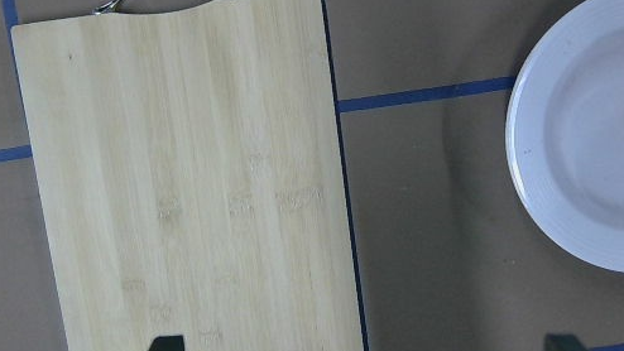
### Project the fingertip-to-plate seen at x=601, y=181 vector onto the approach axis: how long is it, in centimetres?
Along the gripper's pointing direction, the plate seen at x=601, y=181 lies ahead of the fingertips by 30.9 cm.

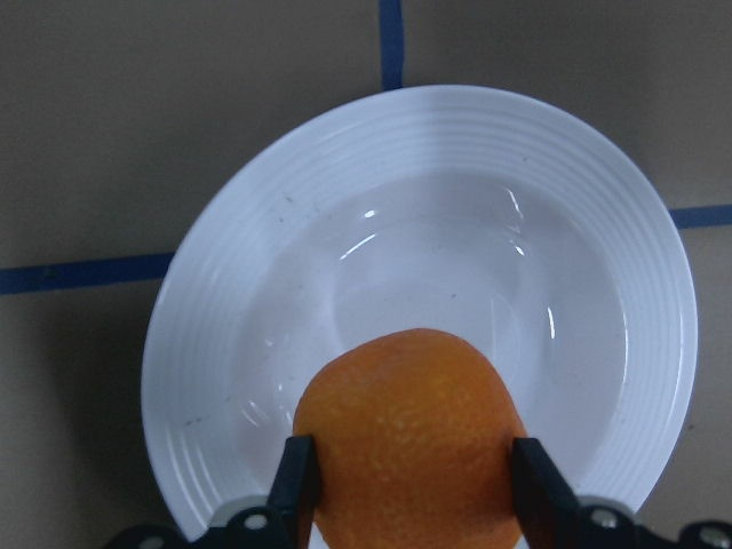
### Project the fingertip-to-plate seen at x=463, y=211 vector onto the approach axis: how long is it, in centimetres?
Along the gripper's pointing direction, the plate seen at x=463, y=211 lies ahead of the fingertips by 5.9 cm.

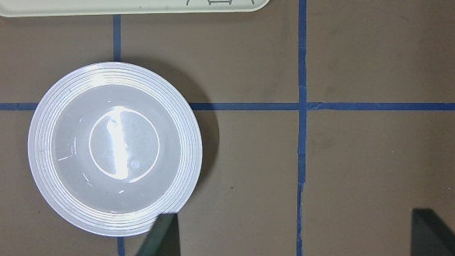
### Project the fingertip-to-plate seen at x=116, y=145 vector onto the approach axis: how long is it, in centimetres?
Along the gripper's pointing direction, the plate seen at x=116, y=145 lies ahead of the fingertips by 34.1 cm.

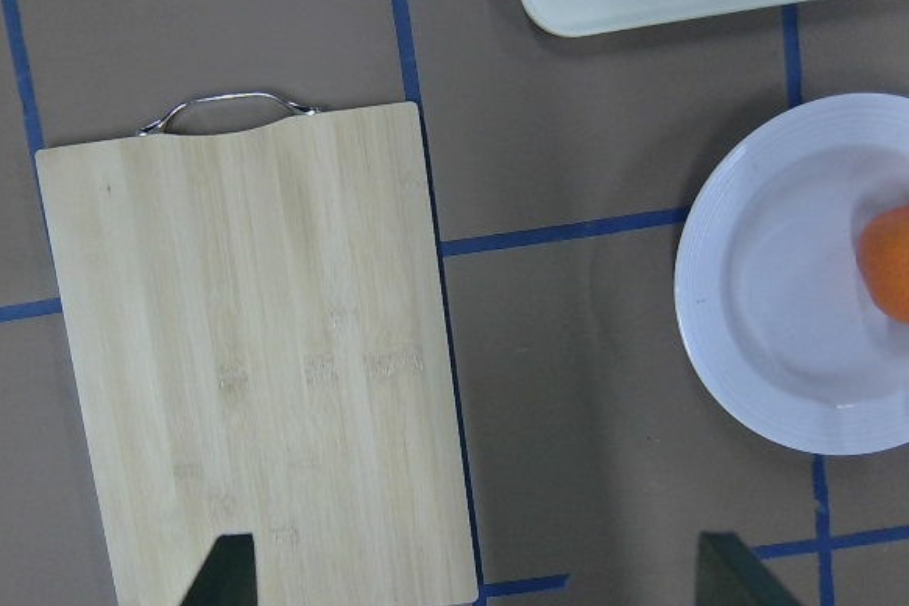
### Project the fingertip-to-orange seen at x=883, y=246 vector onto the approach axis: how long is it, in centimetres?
Along the gripper's pointing direction, the orange seen at x=883, y=246 lies ahead of the fingertips by 27.4 cm.

